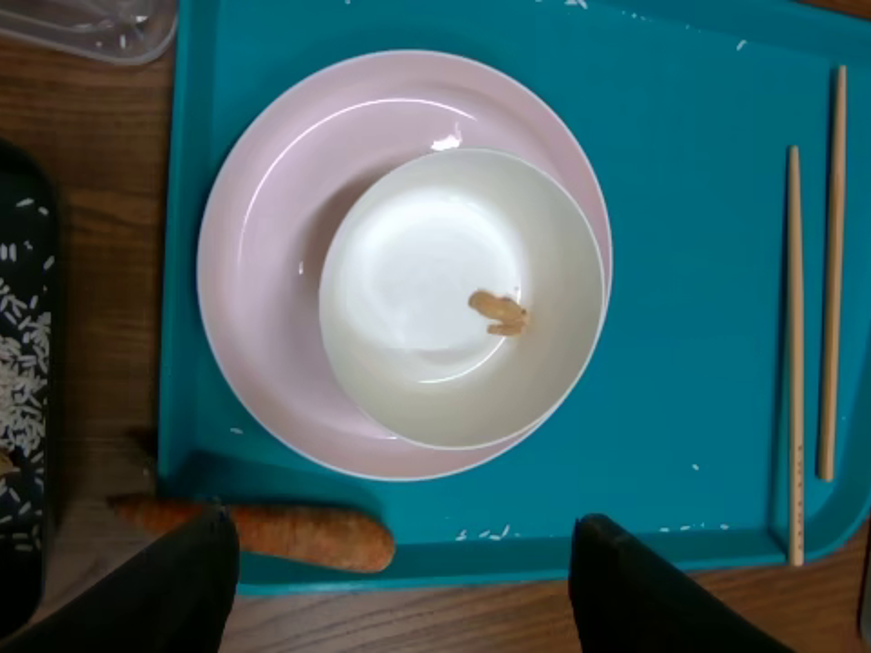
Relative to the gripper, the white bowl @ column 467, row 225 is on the right.
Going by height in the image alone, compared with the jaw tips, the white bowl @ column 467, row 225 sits higher.
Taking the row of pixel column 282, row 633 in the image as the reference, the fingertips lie above it.
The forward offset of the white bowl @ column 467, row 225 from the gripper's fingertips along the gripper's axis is 19.3 cm.
